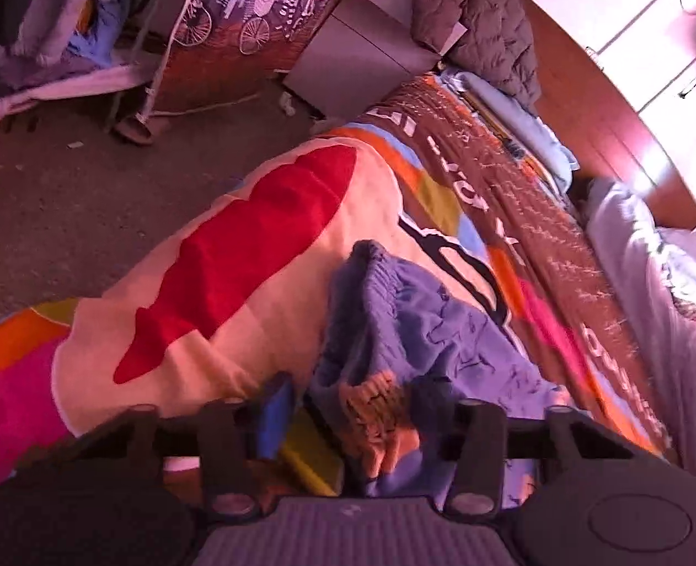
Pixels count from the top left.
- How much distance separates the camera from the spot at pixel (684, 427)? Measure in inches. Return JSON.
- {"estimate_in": 24.5}
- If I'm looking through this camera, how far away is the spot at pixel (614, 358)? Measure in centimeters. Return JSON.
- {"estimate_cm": 62.2}
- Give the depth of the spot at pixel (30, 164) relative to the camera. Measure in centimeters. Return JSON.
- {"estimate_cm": 60.4}
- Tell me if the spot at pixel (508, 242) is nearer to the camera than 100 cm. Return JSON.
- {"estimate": true}
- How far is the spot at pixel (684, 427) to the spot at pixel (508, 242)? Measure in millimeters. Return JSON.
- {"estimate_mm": 632}
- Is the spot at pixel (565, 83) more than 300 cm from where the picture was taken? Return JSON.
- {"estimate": false}
